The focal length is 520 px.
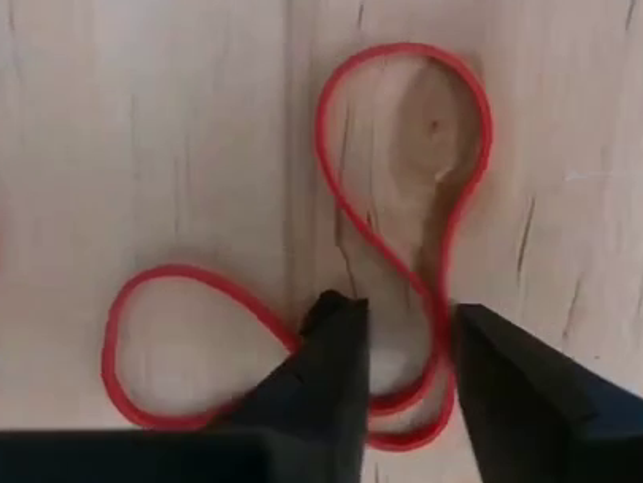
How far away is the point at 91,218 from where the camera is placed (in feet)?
0.30

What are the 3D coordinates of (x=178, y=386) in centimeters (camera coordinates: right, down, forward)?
(-2.7, 2.7, 10.1)

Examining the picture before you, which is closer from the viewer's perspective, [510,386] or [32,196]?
[510,386]

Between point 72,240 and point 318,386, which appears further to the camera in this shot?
point 72,240

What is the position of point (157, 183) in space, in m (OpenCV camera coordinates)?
(-0.028, -0.010, 0.090)

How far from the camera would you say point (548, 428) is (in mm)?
60

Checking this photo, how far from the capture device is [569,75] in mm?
82

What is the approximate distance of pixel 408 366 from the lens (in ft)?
0.31

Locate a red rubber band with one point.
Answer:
[405,131]

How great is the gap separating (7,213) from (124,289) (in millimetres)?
24

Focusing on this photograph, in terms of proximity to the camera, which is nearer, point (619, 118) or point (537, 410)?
point (537, 410)

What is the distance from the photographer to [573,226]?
0.09 meters

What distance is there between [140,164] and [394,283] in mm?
48

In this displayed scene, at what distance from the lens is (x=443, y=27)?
0.08m

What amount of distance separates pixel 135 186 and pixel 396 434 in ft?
0.22

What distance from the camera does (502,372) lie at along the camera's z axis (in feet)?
0.24

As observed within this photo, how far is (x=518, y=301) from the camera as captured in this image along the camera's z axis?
9.3 centimetres

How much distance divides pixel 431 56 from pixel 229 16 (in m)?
0.03
